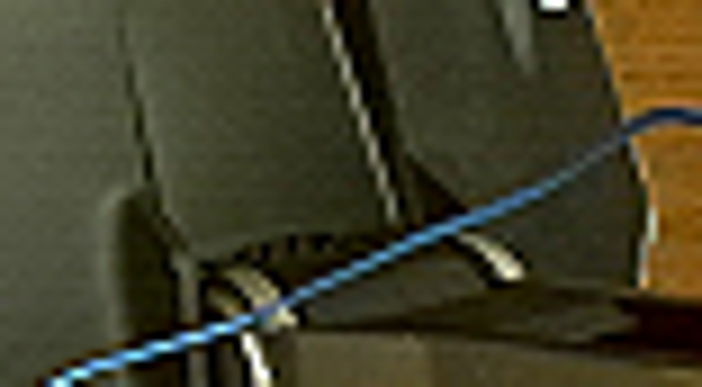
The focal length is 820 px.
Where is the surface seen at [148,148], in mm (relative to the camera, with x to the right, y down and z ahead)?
(-129, -28, 506)

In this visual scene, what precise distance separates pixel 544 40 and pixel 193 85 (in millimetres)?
298

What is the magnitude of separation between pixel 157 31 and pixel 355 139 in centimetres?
16.3

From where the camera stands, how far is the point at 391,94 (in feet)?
1.926

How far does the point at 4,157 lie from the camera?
0.428 metres

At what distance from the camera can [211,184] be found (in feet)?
1.722

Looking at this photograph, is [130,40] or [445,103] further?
[445,103]

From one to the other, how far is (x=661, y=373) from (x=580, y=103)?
0.441 m

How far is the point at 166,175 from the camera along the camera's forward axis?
20.01 inches

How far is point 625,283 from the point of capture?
67.8 centimetres

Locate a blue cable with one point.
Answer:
(418,238)

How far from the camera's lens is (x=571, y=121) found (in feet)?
2.231

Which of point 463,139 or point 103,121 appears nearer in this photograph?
point 103,121

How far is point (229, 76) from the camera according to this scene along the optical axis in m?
0.557

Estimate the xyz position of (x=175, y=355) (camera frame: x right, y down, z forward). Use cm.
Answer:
(-9.2, 8.4, 42.2)

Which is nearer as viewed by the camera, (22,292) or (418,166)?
(22,292)

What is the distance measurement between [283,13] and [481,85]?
0.522ft

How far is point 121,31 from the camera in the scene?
1.570 ft
